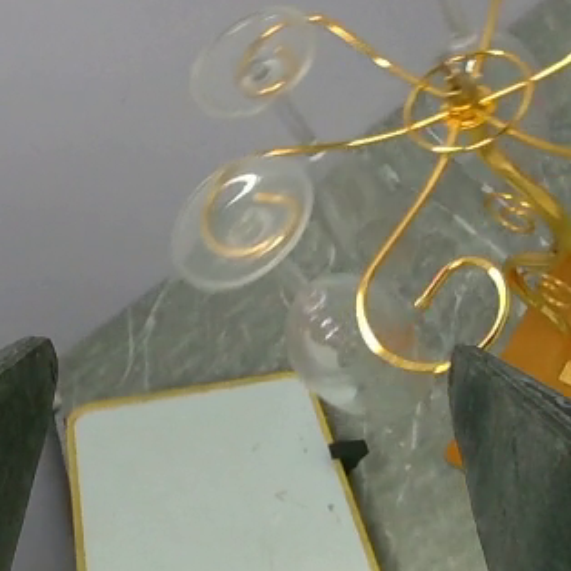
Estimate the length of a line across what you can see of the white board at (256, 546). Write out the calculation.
Actual span ~ 20.8 cm
Endpoints: (79, 562), (364, 537)
Apparent span = sqrt((364 - 79)**2 + (562 - 537)**2) = 286 px
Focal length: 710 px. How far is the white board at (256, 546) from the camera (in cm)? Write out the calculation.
Depth = focal length * actual span / apparent span = 710 * 20.8 / 286 = 51.6 cm
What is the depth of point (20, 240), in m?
0.720
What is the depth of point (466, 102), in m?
0.311
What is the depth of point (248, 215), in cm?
31.5
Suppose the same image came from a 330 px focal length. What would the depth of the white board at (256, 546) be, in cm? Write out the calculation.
Depth = focal length * actual span / apparent span = 330 * 20.8 / 286 = 24.0 cm
